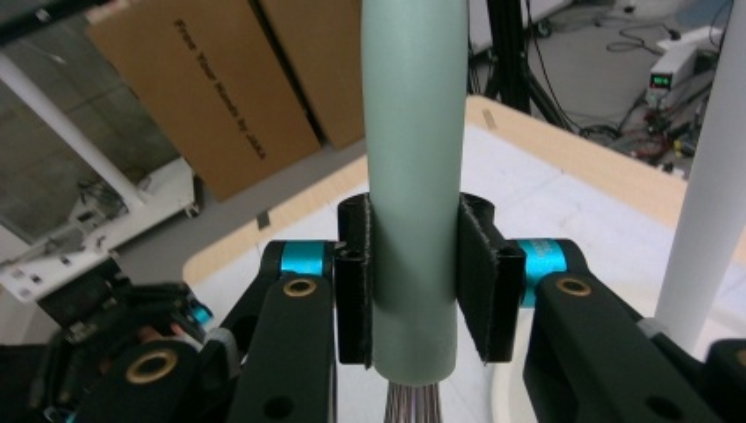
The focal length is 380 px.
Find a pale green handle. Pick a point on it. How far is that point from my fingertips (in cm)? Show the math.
Where the fingertips would meet: at (403, 233), depth ≈ 11.2 cm
Pale green handle: at (416, 39), depth ≈ 7.2 cm
Ahead = object depth - fingertip depth = 7.2 - 11.2 = -4.0 cm
Right of the fingertips ≈ -0.1 cm
Down from the fingertips ≈ -3.9 cm
Straight-line distance = sqrt(ahead^2 + right^2 + down^2) = sqrt((-4.0)^2 + (-0.1)^2 + (-3.9)^2) = 5.6 cm
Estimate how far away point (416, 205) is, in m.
0.08
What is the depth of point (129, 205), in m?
2.18
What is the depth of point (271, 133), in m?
1.98
